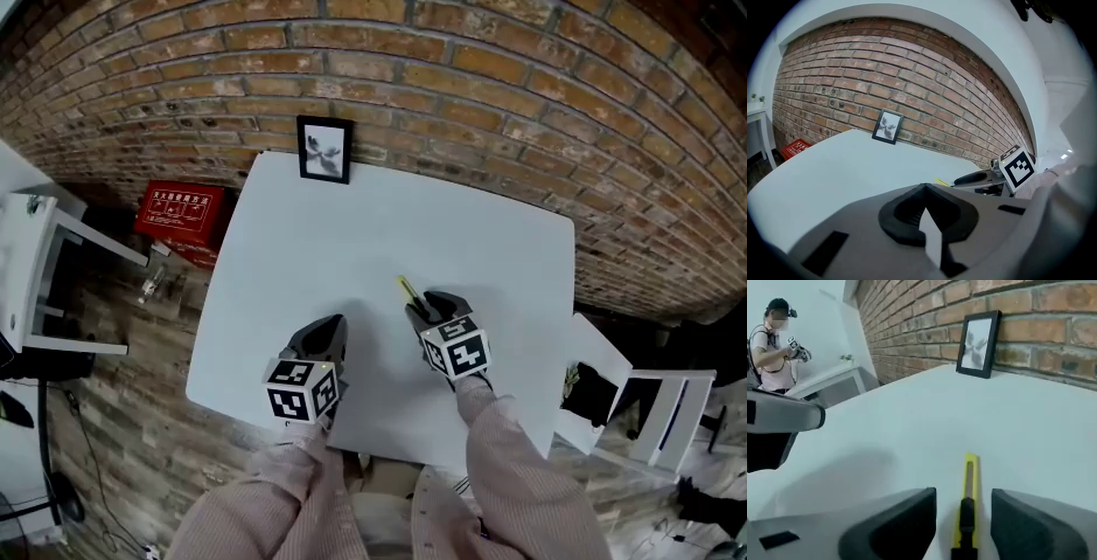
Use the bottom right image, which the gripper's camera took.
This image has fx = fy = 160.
The camera is separated from the yellow utility knife near [971, 474] by 0.148 m.
The spot at pixel [859, 330] and the spot at pixel [923, 283] sit about 1.541 m from each other.
Of the spot at pixel [837, 433] and the spot at pixel [878, 305], the lower depth value goes to the spot at pixel [837, 433].
As for the spot at pixel [1069, 485] and the spot at pixel [859, 330], the farther away is the spot at pixel [859, 330].
From the lens, the spot at pixel [889, 335] is about 0.973 m away.
The distance from the yellow utility knife near [971, 474] to the spot at pixel [1069, 485] is 0.090 m.
Of the two, the spot at pixel [923, 283] and the spot at pixel [944, 492], the farther is the spot at pixel [923, 283].
The Euclidean distance from the spot at pixel [889, 335] to the spot at pixel [944, 492] measures 1.039 m.
